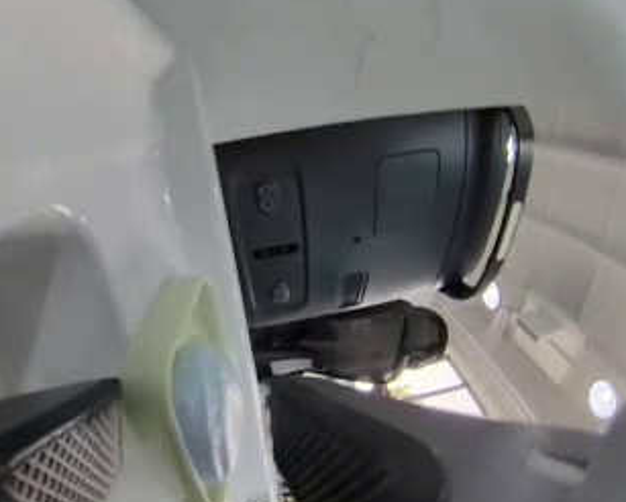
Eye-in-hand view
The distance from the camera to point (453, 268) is 71.8 centimeters.
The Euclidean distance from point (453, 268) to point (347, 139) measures 40.5 centimeters.
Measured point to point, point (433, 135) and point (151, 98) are 49.5 centimeters apart.
